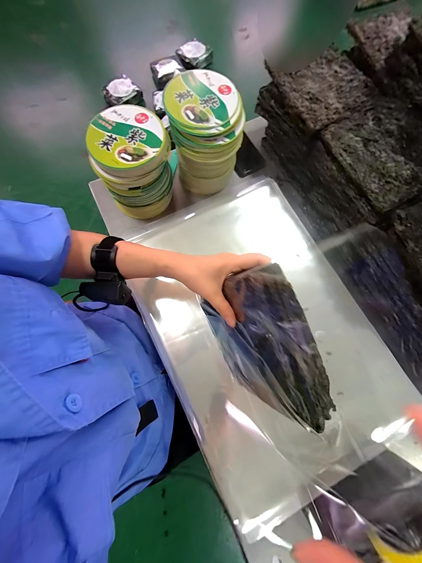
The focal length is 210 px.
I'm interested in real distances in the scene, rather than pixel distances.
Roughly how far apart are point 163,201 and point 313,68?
16.90 inches

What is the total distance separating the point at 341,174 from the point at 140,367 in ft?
1.759

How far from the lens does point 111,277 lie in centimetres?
31.3

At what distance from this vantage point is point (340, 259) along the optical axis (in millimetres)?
490

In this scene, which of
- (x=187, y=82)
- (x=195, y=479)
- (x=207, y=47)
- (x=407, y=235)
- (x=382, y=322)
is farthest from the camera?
(x=207, y=47)

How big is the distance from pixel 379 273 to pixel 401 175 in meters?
0.182

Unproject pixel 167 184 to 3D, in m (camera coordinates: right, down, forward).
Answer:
(-0.095, -0.214, 0.464)

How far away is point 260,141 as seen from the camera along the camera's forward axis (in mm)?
567

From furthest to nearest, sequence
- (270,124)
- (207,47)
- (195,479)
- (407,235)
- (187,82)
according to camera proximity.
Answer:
(207,47)
(195,479)
(270,124)
(187,82)
(407,235)

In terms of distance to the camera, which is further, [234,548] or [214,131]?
[234,548]

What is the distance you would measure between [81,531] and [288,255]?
51.2 cm

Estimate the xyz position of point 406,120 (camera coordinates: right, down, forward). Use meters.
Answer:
(0.383, -0.314, 0.413)

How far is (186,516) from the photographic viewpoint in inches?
35.76

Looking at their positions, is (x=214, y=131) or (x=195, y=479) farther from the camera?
(x=195, y=479)

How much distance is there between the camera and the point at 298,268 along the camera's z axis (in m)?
0.498

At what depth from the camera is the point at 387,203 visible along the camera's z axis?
1.223 feet

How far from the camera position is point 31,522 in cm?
16.0

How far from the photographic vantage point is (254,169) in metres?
0.560

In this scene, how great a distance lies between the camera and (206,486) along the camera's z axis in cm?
91.9

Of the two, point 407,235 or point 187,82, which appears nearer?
point 407,235

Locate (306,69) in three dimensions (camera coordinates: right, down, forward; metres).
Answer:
(0.206, -0.456, 0.454)

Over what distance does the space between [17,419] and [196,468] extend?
1.093 meters

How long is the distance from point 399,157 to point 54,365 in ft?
2.088
